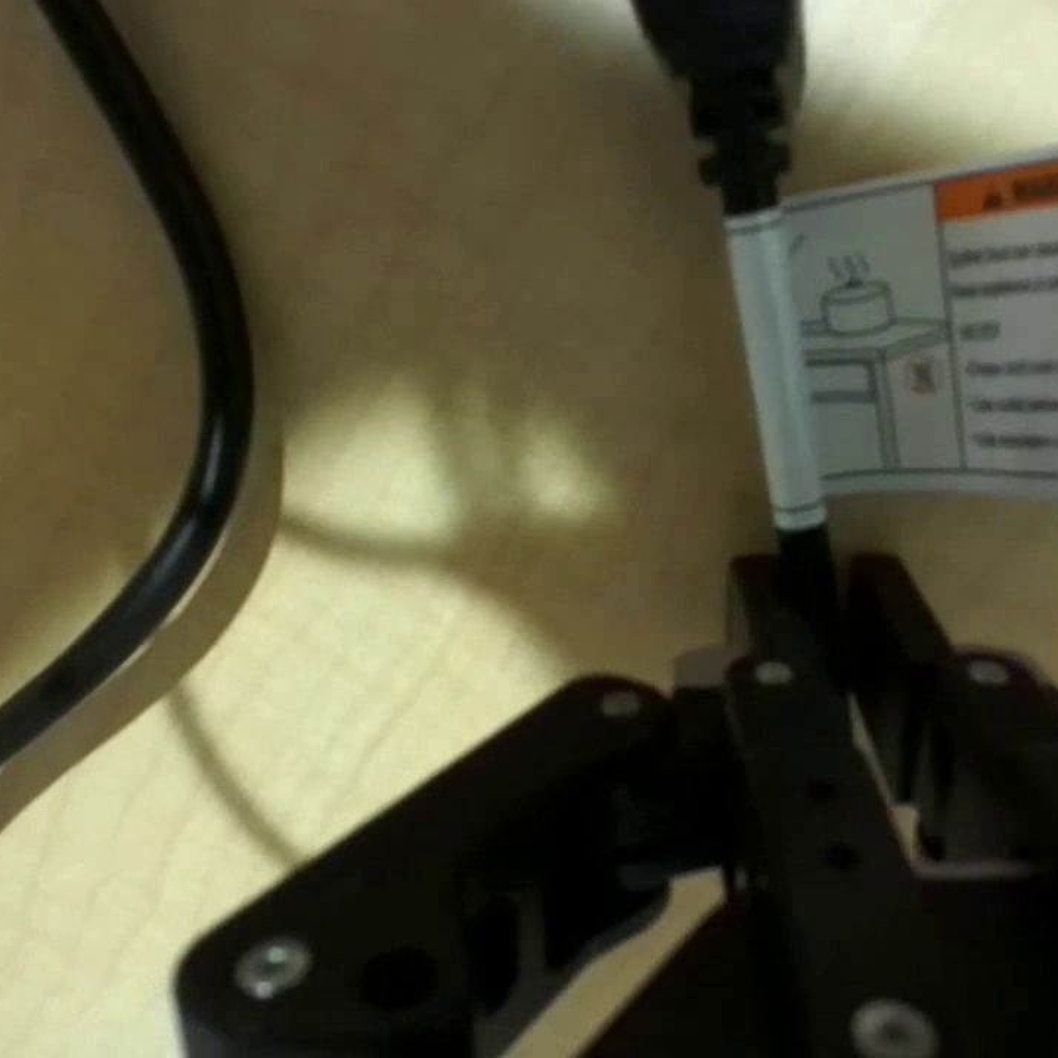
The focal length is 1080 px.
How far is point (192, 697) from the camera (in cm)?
19.5
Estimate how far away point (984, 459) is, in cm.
15.2
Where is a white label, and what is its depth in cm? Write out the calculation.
Location: (1011, 281)
Endpoints: (1001, 163), (1024, 494)
Apparent span = √((1024 − 1001)² + (494 − 163)²) = 332 px
True span ≈ 4.5 cm
Distance from the camera = focal length × true span / apparent span = 1080 × 4.5 / 332 = 14.6 cm
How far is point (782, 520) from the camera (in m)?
0.15
